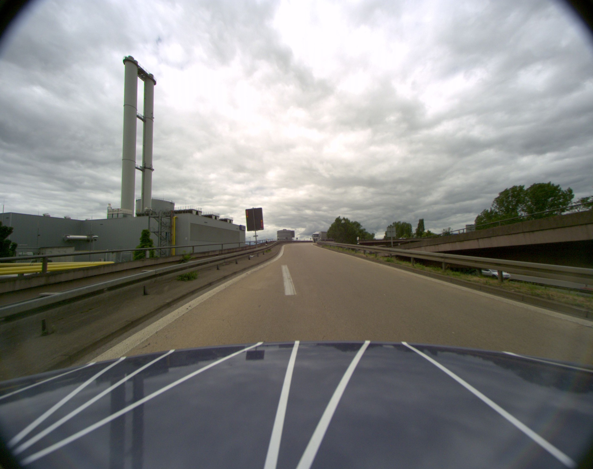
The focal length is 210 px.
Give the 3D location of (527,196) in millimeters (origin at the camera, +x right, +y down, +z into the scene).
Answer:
(71853, -12520, 65155)

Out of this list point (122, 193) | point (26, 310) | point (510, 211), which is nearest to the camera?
point (26, 310)

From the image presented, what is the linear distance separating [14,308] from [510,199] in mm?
105229

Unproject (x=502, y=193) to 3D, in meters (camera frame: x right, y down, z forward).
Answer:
(73.63, -15.50, 74.72)

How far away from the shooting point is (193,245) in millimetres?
60916

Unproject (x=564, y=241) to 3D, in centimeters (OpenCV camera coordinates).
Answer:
(1190, 21, 927)

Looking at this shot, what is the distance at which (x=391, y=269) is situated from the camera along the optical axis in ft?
34.2

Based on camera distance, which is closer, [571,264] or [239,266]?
[239,266]

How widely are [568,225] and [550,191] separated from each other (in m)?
81.8

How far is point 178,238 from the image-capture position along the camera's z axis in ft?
198

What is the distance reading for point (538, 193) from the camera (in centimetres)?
6131

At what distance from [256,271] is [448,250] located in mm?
16053

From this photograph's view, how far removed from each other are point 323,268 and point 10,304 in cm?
972

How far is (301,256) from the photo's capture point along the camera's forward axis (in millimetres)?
17254

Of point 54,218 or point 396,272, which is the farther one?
point 54,218

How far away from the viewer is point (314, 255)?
1844 cm

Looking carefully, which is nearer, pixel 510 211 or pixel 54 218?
pixel 54 218

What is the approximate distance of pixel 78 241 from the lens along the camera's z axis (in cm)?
6670

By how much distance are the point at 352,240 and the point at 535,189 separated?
6643 cm

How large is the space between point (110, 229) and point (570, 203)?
135 metres

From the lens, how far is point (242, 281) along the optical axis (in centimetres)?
781

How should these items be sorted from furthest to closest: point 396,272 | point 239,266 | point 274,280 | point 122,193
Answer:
point 122,193 > point 239,266 > point 396,272 > point 274,280

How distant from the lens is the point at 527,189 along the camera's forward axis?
6523 centimetres
